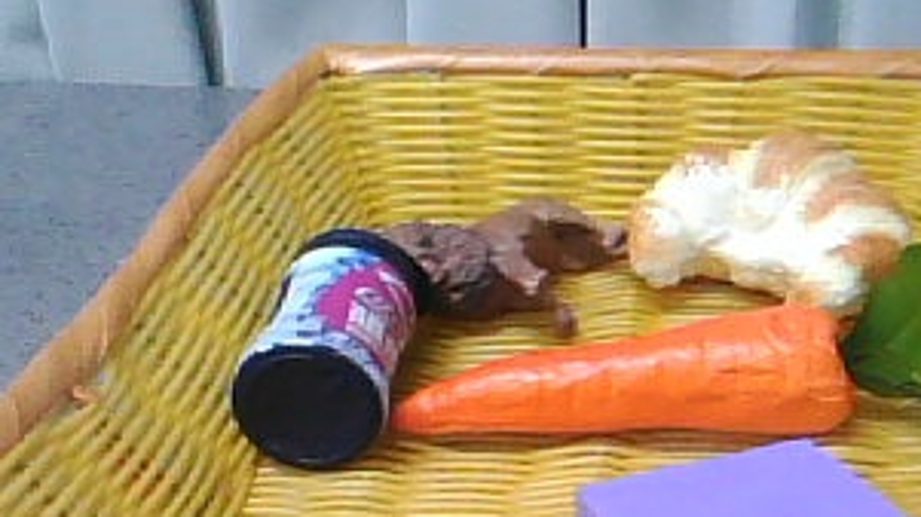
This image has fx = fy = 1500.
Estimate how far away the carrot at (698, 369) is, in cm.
45.4
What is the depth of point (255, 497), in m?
0.453
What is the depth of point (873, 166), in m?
0.579
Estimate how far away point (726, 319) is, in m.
0.465
